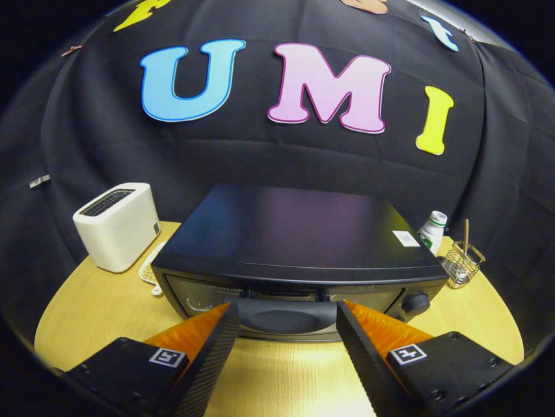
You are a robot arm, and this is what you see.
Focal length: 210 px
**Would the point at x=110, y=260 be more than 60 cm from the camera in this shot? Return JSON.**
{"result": false}

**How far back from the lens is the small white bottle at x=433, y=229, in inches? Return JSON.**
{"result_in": 14.3}

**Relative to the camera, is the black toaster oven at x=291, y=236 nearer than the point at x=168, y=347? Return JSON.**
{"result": false}

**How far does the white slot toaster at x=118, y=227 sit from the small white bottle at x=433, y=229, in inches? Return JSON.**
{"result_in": 25.7}

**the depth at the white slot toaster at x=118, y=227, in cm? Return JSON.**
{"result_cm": 34.7}

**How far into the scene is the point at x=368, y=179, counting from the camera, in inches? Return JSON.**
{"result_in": 26.9}

